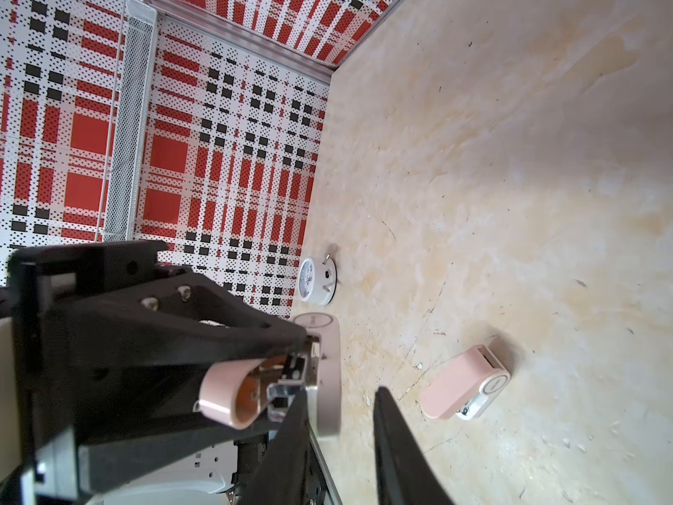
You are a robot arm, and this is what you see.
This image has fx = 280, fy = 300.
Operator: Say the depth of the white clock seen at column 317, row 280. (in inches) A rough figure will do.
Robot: approximately 20 inches
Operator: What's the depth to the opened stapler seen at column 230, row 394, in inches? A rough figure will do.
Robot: approximately 4 inches
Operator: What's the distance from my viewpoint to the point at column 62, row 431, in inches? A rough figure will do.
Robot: approximately 4 inches
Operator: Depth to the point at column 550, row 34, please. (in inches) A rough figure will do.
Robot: approximately 9 inches
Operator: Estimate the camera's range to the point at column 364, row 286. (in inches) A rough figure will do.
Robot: approximately 17 inches
